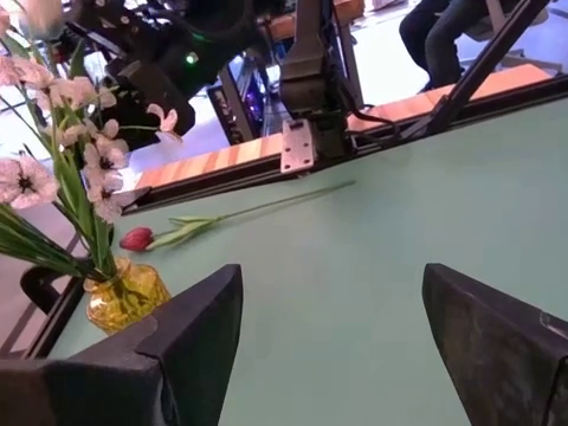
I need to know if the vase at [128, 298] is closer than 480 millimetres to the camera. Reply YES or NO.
YES
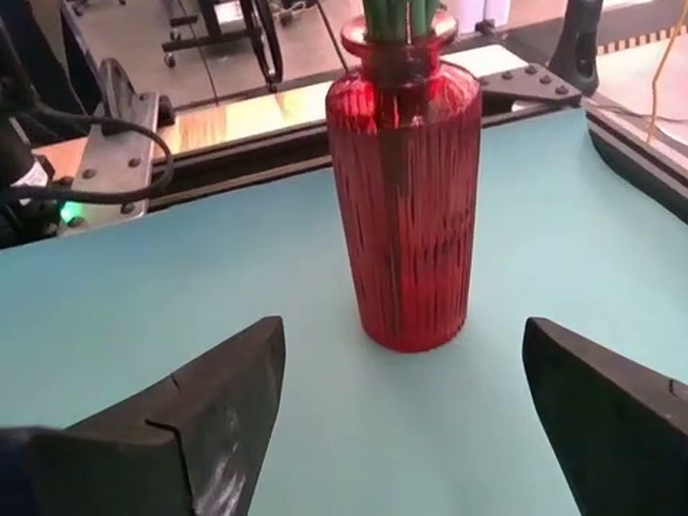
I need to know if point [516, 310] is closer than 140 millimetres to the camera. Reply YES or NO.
NO
